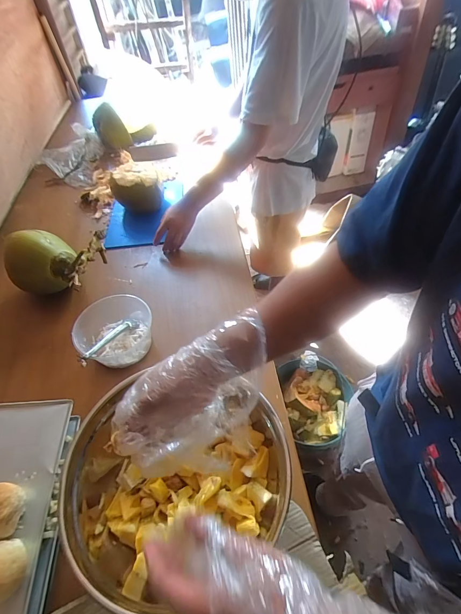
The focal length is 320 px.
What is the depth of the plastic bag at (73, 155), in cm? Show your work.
Endpoints: (92, 130), (58, 178)
Physical size ≈ 24.9 cm
Apparent size = √((92 - 58)² + (178 - 130)²) = 59 px
Distance from the camera = focal length · physical size / apparent size = 320 · 24.9 / 59 = 135.1 cm
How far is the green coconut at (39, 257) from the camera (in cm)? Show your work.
Endpoints: (3, 255), (76, 255)
Physical size ≈ 18.6 cm
Apparent size = 76 - 3 = 73 px
Distance from the camera = focal length · physical size / apparent size = 320 · 18.6 / 73 = 81.5 cm
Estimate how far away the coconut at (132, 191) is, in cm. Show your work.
Endpoints: (109, 185), (162, 185)
Physical size ≈ 17.8 cm
Apparent size = 162 - 109 = 53 px
Distance from the camera = focal length · physical size / apparent size = 320 · 17.8 / 53 = 107.5 cm
